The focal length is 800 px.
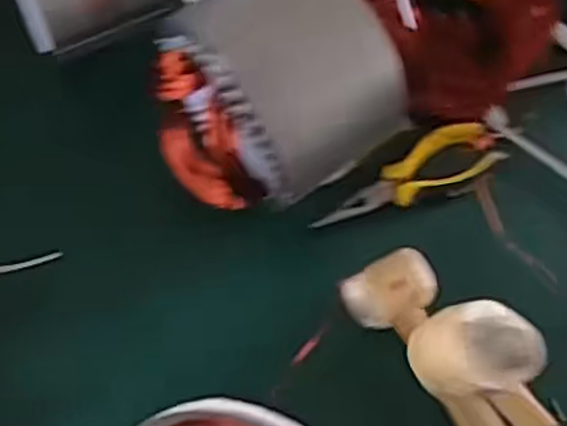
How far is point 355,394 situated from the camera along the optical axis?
620mm

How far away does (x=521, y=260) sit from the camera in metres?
0.623

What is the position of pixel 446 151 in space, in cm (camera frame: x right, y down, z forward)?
(12.7, -4.8, 64.5)

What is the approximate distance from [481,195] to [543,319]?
10.2 centimetres

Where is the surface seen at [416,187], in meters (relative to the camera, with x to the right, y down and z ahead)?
(0.102, -0.020, 0.633)

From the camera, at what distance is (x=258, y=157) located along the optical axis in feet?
1.708

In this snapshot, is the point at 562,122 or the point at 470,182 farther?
the point at 562,122

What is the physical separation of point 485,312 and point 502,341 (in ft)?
0.050

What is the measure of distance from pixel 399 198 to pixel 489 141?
0.089 metres

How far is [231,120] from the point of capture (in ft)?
1.683

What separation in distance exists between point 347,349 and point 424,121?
0.633 ft

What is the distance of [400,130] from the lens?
0.654m

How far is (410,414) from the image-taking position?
617 millimetres

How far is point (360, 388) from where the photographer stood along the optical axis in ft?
2.039

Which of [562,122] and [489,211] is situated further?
[562,122]

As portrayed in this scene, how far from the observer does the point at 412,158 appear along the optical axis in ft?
2.108

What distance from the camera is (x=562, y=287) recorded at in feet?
2.029

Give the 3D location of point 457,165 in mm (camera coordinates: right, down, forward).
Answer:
(134, -37, 639)

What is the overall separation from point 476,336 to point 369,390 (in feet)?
0.848
